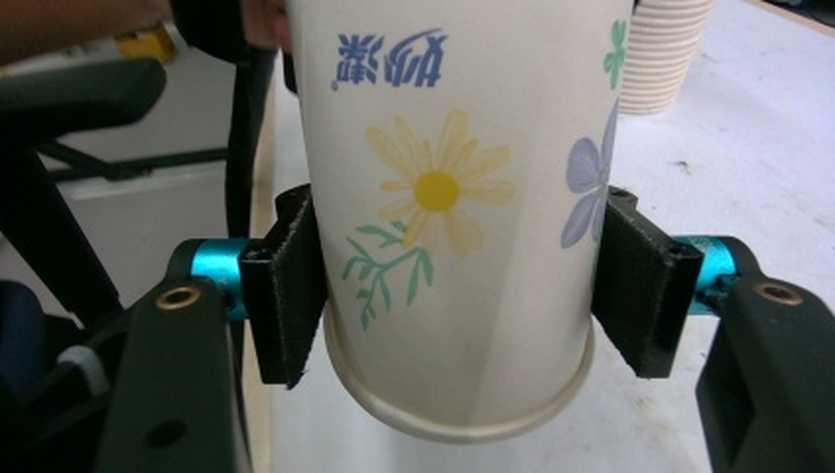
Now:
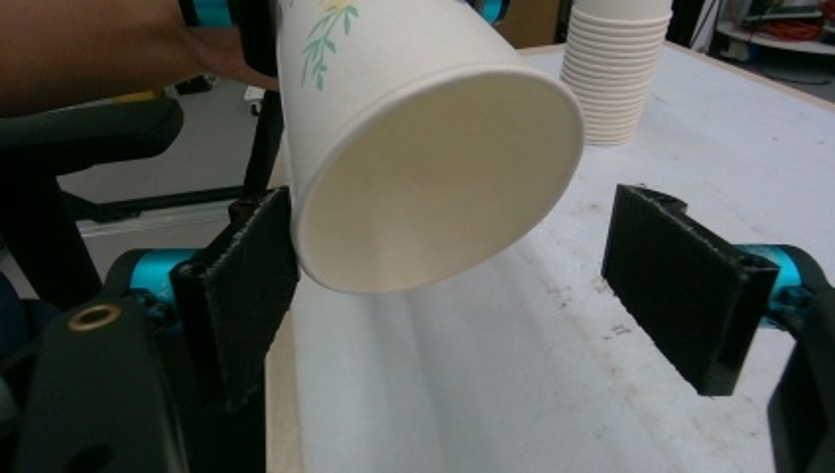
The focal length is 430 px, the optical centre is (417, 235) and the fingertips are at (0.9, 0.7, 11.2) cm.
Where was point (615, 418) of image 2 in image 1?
[642, 465]
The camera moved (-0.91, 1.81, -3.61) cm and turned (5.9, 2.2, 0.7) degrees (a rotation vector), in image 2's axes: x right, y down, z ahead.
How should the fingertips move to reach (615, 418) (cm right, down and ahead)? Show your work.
Match in image 1: (642, 465)
Lens distortion: small
Without the rotation = (642, 465) rotated by (-5.9, -2.2, -0.7) degrees = (638, 517)
Shift in y = 517 − 418 = 99 px
Pixels from centre = 517 − 235 = 282 px
Depth = (focal length × move down − pixels from centre × move ahead) / shift = (430 × 1.81 − 282 × (-3.61)) / 99 = (778.3 − (-1018.02)) / 99 = 1796.32 / 99 = 18.1 cm
Right of the camera = (x − centre x) × depth / focal length = (615 − 417) × 18.1 / 430 = 8.3 cm
Down from the camera = (y − centre y) × depth / focal length = (418 − 235) × 18.1 / 430 = 7.7 cm
Offset = (right, down, depth) − fingertips = (8.3, 7.7, 18.1) − (0.9, 0.7, 11.2) = (7.4, 7.0, 6.9) cm
Between the fingers? no
